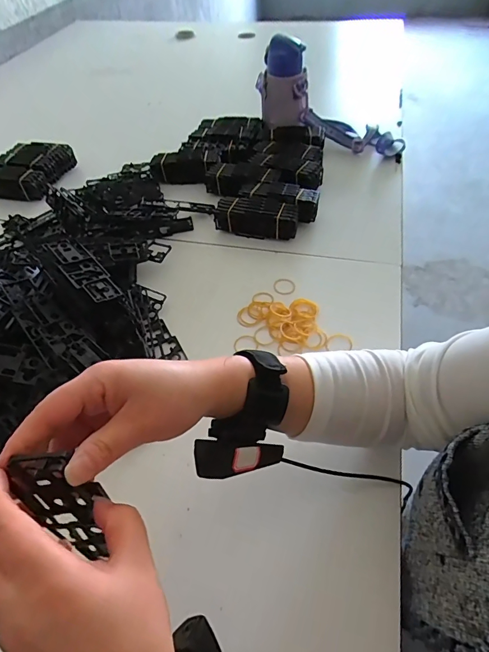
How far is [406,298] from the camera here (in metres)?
1.561

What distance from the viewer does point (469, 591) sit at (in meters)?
0.236

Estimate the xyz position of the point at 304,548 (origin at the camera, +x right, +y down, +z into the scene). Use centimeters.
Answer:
(5.7, 21.2, 37.5)

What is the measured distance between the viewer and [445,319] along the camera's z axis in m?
1.515

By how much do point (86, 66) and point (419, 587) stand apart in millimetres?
1823

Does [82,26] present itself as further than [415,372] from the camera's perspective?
Yes

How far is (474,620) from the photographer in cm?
22.8

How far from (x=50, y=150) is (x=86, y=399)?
72.1 centimetres

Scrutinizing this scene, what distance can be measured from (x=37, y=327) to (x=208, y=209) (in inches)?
13.89

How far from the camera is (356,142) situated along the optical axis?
792 mm

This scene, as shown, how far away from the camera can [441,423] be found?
0.309 meters

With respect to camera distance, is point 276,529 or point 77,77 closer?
point 276,529

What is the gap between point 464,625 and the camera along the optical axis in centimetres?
23.6

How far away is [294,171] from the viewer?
26.78 inches

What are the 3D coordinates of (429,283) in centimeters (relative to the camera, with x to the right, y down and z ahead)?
(77.2, -17.9, 164.1)

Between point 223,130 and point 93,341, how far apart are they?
1.779ft

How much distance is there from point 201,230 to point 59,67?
4.363 ft

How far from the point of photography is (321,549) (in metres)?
0.375

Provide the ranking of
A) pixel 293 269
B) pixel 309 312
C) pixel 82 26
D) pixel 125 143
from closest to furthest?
pixel 309 312
pixel 293 269
pixel 82 26
pixel 125 143

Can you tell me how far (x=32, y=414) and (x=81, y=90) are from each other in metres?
1.742

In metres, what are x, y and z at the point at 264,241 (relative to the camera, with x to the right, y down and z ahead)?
(0.032, -0.132, 0.618)

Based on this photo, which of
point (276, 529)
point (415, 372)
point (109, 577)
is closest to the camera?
point (109, 577)

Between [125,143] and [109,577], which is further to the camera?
[125,143]
